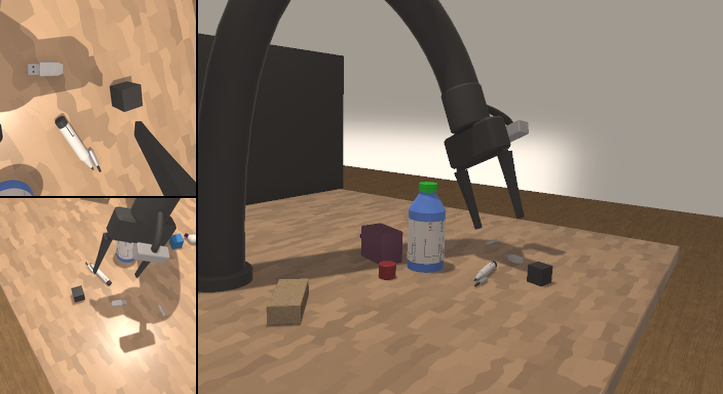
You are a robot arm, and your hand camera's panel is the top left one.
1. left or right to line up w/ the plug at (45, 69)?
left
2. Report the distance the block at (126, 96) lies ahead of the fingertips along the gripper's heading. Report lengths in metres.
0.077
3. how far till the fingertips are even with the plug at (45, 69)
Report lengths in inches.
2.5
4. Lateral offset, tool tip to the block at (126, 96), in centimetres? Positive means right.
6.6
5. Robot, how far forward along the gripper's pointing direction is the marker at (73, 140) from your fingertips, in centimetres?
6.1
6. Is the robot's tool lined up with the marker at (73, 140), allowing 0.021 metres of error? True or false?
False.
